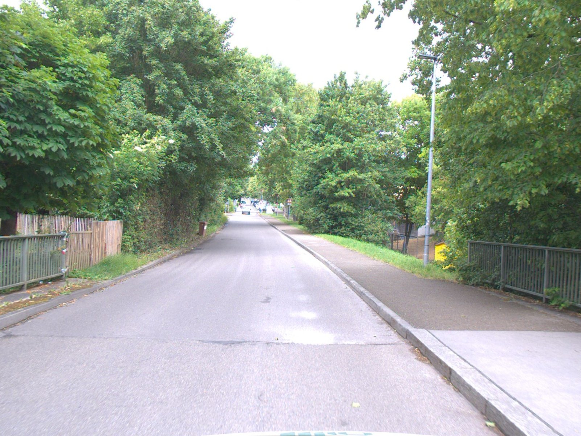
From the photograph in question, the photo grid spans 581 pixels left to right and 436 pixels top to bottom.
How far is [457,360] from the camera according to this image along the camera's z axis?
5976 mm

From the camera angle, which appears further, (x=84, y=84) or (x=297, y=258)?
(x=297, y=258)

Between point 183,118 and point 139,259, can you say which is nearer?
point 139,259

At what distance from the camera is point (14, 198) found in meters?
12.2

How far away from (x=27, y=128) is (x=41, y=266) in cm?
267

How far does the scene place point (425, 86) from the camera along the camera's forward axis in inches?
945

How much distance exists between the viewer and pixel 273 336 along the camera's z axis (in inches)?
307

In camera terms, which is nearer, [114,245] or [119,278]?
[119,278]

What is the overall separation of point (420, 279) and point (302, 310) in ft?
18.8

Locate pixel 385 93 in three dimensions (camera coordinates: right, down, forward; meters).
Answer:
(7.27, -9.12, 44.97)

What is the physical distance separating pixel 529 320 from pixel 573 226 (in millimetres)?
4988

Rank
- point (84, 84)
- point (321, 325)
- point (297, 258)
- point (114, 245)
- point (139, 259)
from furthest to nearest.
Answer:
1. point (297, 258)
2. point (139, 259)
3. point (114, 245)
4. point (84, 84)
5. point (321, 325)

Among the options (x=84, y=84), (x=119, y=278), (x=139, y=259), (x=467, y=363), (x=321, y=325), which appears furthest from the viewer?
(x=139, y=259)

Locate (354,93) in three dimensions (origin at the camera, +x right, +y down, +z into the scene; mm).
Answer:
(4922, -8991, 44555)

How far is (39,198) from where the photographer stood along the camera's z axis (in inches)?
493

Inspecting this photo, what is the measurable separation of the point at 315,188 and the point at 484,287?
3281 cm

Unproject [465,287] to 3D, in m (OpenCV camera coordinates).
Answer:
(3.88, 1.46, 13.01)

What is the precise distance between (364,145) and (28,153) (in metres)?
33.1

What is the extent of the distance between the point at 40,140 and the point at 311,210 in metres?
36.0

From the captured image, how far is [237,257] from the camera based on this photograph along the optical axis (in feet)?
77.5

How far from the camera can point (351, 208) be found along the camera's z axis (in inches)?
1708

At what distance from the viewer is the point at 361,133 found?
4939 centimetres

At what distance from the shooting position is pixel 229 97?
24.0 meters
